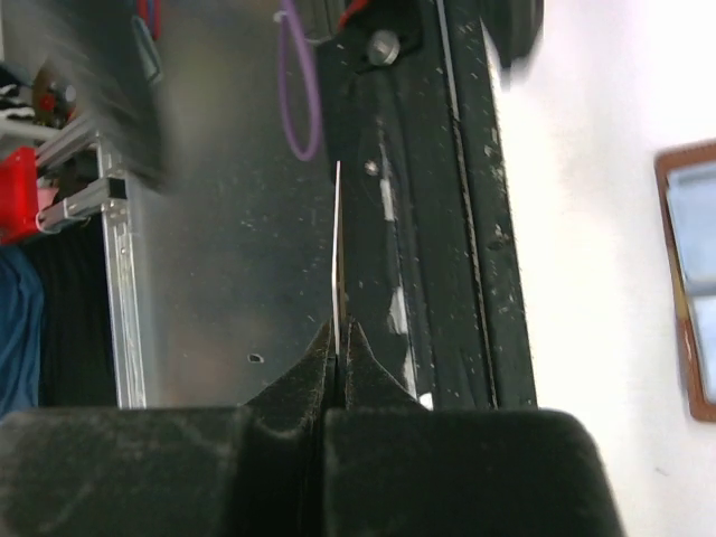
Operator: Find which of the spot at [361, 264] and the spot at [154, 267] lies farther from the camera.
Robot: The spot at [154, 267] is farther.
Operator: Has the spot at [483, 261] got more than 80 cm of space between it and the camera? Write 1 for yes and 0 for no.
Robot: 0
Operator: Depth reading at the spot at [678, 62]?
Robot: I'd estimate 25.8 cm.
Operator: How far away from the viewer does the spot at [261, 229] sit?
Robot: Roughly 47.5 cm.
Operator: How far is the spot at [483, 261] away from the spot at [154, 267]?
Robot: roughly 46.5 cm
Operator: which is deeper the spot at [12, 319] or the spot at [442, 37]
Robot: The spot at [12, 319] is farther.
